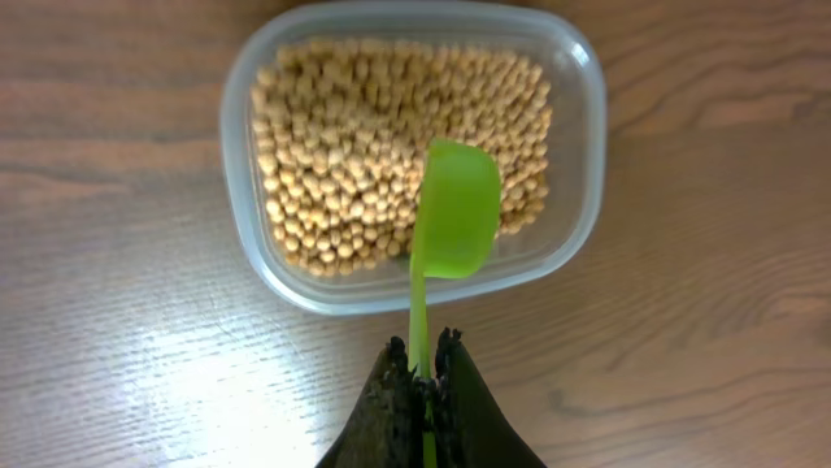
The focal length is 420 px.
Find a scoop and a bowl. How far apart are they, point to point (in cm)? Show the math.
Scoop: at (457, 219), depth ≈ 12.0 cm
Bowl: at (529, 31), depth ≈ 17.7 cm
Difference across the image ≈ 8.9 cm
Depth difference = 17.7 - 12.0 = 5.7 cm
Total distance = √(difference across the image² + depth difference²) = √(8.9² + 5.7²) = 10.6 cm
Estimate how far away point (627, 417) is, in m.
0.344
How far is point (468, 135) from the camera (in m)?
0.201
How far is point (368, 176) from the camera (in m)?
0.186
